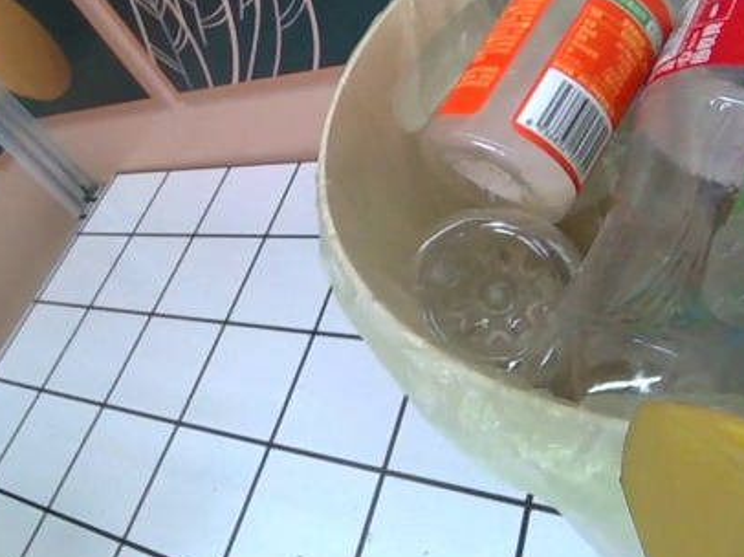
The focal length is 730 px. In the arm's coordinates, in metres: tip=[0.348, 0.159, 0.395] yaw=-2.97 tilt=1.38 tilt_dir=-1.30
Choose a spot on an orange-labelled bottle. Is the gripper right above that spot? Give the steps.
Orange-labelled bottle: at (556, 72)
Spot straight below the gripper: below the picture
Error right in the picture ≈ 0.064 m
Error up in the picture ≈ 0.162 m
Picture right, in the arm's axes = (cos(yaw), sin(yaw)) = (cos(-2.97), sin(-2.97)) = (-0.985, -0.171)
Picture up, in the arm's axes = (-sin(yaw), cos(yaw)) = (0.171, -0.985)
Move = error right * picture right + error up * picture up = 0.064 * (-0.985, -0.171) + 0.162 * (0.171, -0.985) = (-0.035, -0.171) m
Target = tip + move = (0.348, 0.159) + (-0.035, -0.171) = (0.313, -0.012) m
Distance to move = sqrt((-0.035)^2 + (-0.171)^2) = 0.175 m
Lined up (within 0.02 m)? 0.175 >= 0.02, so no
